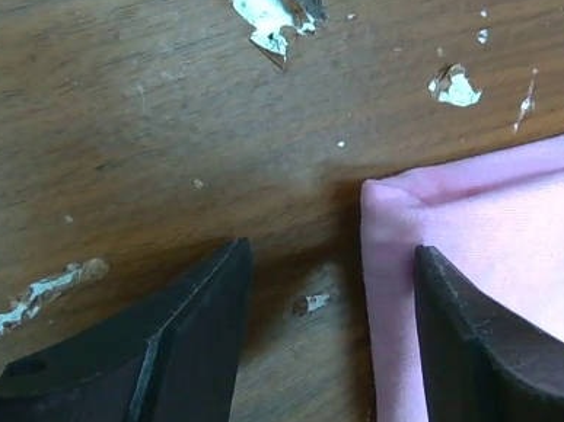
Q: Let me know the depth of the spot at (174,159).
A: 14.6 cm from the camera.
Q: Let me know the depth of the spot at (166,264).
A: 15.1 cm from the camera.
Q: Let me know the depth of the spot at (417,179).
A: 16.6 cm from the camera.
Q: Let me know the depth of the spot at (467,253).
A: 16.3 cm from the camera.
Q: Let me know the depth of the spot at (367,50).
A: 15.9 cm from the camera.
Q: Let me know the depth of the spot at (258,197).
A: 15.6 cm from the camera.
